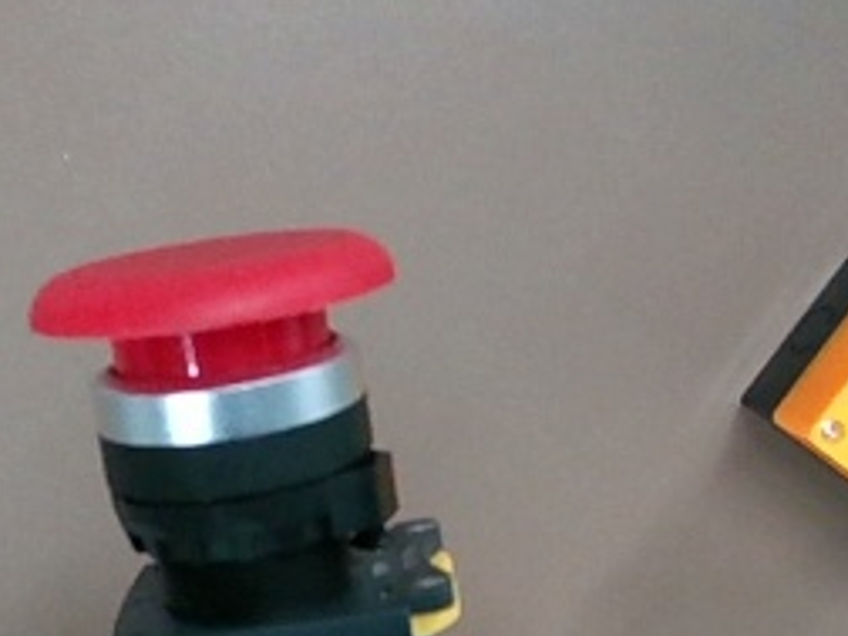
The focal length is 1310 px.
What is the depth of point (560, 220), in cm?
46.8
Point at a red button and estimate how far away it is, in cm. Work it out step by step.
Pixel: (220, 284)
Edge pixels: (43, 334), (370, 292)
Apparent span = √((370 − 43)² + (334 − 292)²) = 330 px
Physical span ≈ 3.5 cm
Depth = focal length × physical span / apparent span = 1310 × 3.5 / 330 = 13.9 cm
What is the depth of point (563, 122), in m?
0.462
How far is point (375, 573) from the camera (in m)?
0.146
